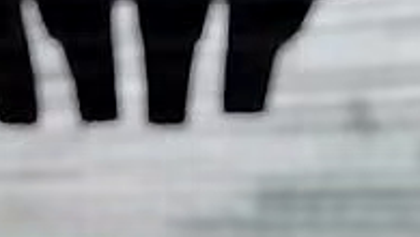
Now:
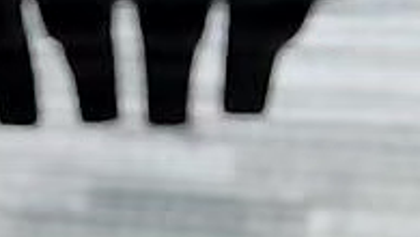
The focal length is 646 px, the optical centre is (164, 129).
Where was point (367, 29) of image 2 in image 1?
out of view
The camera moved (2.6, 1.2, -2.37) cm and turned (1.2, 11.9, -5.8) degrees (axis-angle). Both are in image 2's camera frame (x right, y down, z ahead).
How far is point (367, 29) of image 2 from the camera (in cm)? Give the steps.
Same point in image 1: out of view, so can't triangulate
Estimated depth ≈ 62.0 cm
